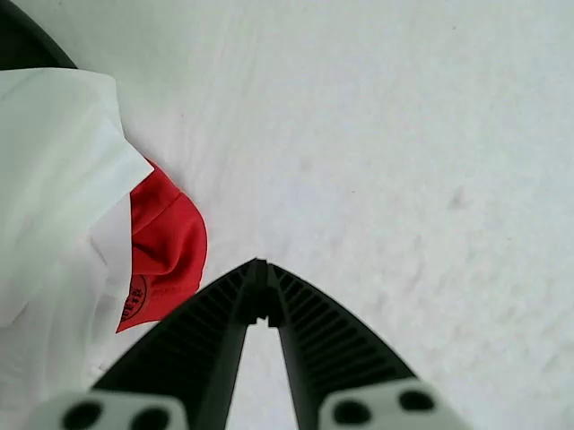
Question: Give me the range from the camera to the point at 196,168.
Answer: 20.3 centimetres

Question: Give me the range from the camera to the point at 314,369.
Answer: 8.6 centimetres

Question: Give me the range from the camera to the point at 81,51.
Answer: 18.7 centimetres

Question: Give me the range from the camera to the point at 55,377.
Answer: 18.9 centimetres

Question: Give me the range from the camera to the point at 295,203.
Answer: 21.0 centimetres

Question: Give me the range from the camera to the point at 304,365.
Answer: 8.7 centimetres

